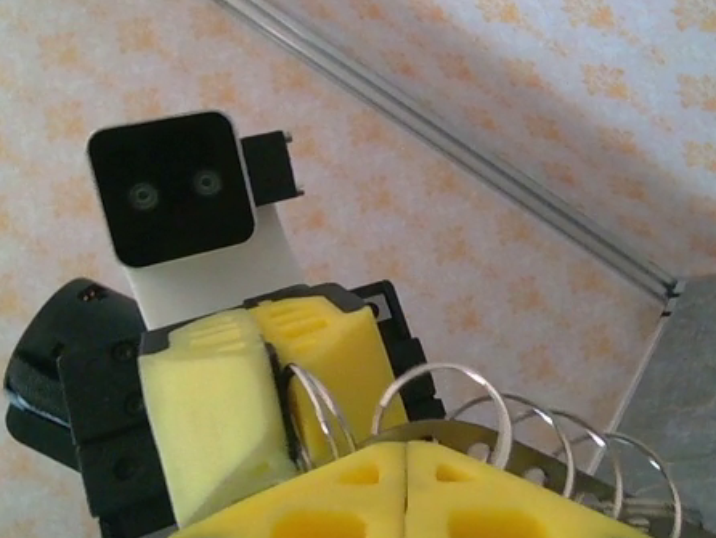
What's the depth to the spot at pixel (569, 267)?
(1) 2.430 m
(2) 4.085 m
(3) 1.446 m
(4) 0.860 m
(4)
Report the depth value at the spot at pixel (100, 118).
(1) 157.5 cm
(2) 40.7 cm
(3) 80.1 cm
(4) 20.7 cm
(3)
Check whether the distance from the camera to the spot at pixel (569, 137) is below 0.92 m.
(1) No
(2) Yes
(2)
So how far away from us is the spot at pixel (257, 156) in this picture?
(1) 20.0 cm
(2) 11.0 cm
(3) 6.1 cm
(1)
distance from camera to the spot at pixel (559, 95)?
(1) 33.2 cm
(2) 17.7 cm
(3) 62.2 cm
(3)
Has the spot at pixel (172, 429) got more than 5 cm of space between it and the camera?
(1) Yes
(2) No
(1)
